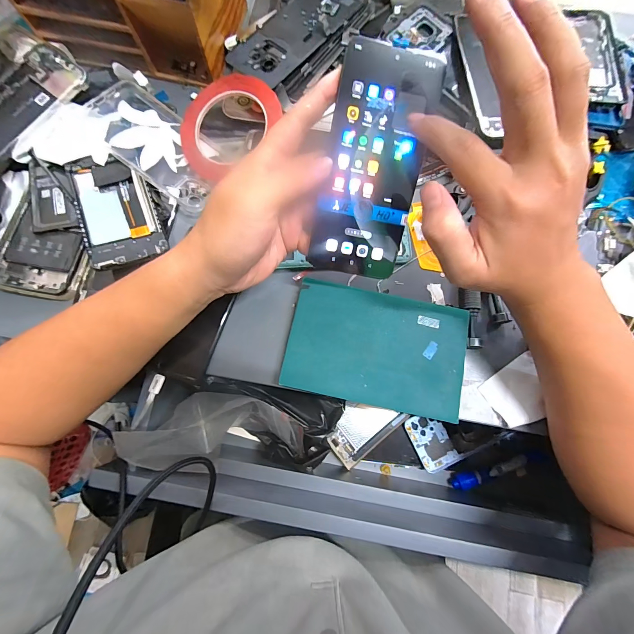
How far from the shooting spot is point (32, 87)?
320 millimetres

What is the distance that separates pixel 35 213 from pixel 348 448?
1.495 feet

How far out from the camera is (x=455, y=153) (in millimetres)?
192

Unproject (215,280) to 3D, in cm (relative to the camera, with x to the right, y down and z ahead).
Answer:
(-7.8, -2.8, 23.4)

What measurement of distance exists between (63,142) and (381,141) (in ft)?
1.093

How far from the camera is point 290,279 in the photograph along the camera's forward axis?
316mm

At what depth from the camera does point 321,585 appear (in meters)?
0.265

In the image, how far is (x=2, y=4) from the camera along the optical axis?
317 millimetres

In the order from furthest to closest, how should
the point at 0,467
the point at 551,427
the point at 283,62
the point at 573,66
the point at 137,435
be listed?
1. the point at 283,62
2. the point at 137,435
3. the point at 551,427
4. the point at 0,467
5. the point at 573,66

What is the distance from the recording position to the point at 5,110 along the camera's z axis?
1.044 ft

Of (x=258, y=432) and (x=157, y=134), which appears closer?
(x=157, y=134)

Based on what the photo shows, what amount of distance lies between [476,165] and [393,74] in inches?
3.71

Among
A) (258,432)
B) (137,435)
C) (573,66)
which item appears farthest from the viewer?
(258,432)

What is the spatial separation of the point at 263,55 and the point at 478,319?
365mm

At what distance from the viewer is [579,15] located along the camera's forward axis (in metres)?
0.379

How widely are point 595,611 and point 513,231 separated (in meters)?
0.276

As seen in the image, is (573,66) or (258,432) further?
(258,432)

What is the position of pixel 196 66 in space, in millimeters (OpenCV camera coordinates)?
(-147, -305, 370)

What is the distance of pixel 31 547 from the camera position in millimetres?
209

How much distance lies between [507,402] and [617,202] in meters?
0.261

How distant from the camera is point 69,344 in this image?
23.6 centimetres

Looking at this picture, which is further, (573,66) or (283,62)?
(283,62)

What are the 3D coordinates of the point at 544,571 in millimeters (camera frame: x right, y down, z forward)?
(214, 239, 285)
